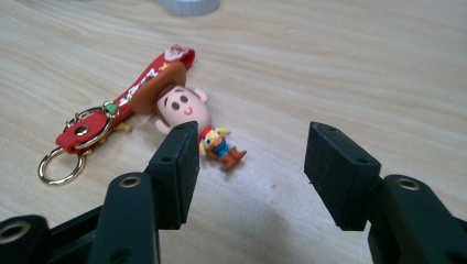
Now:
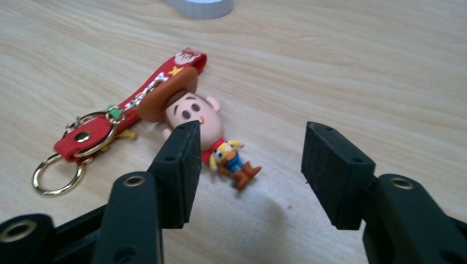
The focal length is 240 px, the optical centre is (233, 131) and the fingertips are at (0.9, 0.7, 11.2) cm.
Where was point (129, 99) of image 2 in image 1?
[123, 95]
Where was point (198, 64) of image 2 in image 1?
[187, 59]
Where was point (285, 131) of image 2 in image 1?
[270, 118]
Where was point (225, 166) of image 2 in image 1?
[213, 152]
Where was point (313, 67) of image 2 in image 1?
[296, 58]
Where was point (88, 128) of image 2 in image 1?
[86, 122]
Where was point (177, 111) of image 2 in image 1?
[167, 103]
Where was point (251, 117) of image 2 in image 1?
[238, 106]
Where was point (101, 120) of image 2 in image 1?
[98, 115]
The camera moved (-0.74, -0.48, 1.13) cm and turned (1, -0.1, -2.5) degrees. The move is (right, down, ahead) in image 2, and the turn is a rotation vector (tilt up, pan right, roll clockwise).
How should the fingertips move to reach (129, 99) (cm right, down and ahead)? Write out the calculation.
Same point in image 1: (123, 95)
Lens distortion: small
With the camera's turn undone = (123, 95) rotated by (-1, 0.1, 2.5) degrees = (125, 95)
Disparity in x = 125 - 129 = -4 px, too small to triangulate
Estimated depth ≈ 14.7 cm
Right of the camera = (x - centre x) × depth / focal length = (129 - 233) × 14.7 / 240 = -6.4 cm
Down from the camera = (y - centre y) × depth / focal length = (99 - 131) × 14.7 / 240 = -2.0 cm
From the fingertips = (right, down, depth) - fingertips = (-6.4, -2.0, 14.7) - (0.9, 0.7, 11.2) = (-7.3, -2.7, 3.5) cm
Is that point where the fingertips would close? no
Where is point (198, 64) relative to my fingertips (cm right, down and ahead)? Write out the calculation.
Same point in image 1: (187, 59)
Lens distortion: small
With the camera's turn undone = (187, 59) rotated by (-1, 0.1, 2.5) degrees = (191, 62)
Disparity in x = 191 - 198 = -7 px, too small to triangulate
Estimated depth ≈ 17.1 cm
Right of the camera = (x - centre x) × depth / focal length = (198 - 233) × 17.1 / 240 = -2.5 cm
Down from the camera = (y - centre y) × depth / focal length = (64 - 131) × 17.1 / 240 = -4.8 cm
From the fingertips = (right, down, depth) - fingertips = (-2.5, -4.8, 17.1) - (0.9, 0.7, 11.2) = (-3.4, -5.5, 5.9) cm
Is that point where the fingertips would close? no
